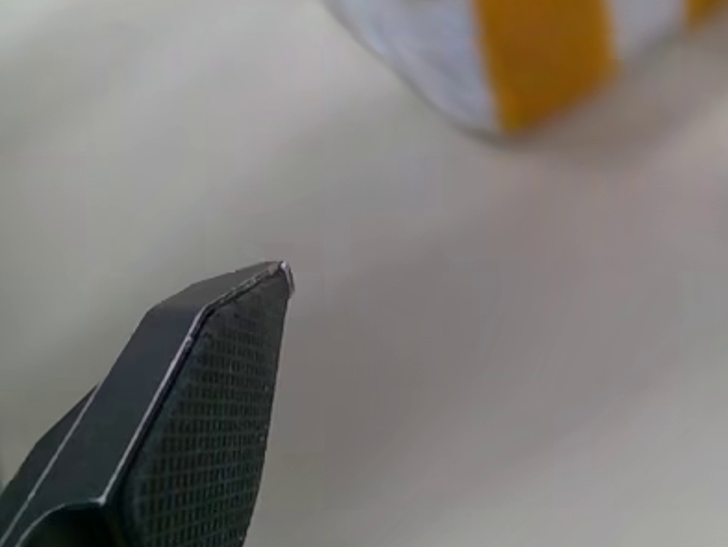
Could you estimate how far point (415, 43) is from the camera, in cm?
25.4 cm or so.
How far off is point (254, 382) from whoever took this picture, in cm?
Estimated at 8.8 cm.
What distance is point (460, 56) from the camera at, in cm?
Approximately 24.3 cm.
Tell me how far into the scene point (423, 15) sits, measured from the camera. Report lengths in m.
Depth: 0.224 m.
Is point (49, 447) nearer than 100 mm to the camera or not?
Yep.
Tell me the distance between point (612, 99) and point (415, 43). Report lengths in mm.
Straight line: 94 mm.
